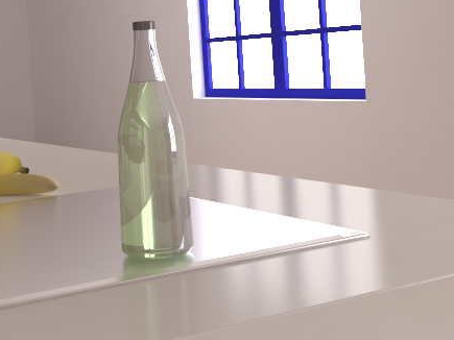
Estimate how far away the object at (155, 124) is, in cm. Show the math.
Edge pixels: (140, 22), (158, 257)
Physical span ≈ 23.4 cm
Apparent span = √((158 − 140)² + (257 − 22)²) = 236 px
Focal length ≈ 930 px
Distance from the camera = focal length × physical span / apparent span = 930 × 23.4 / 236 = 92.2 cm
